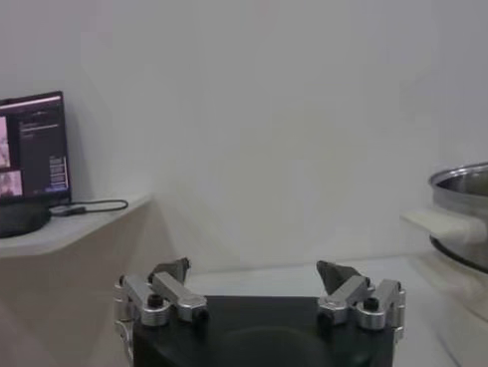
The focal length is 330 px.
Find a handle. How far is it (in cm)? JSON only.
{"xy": [455, 228], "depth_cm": 30.3}
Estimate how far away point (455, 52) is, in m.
0.644
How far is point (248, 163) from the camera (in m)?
0.736
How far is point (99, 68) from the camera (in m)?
0.756
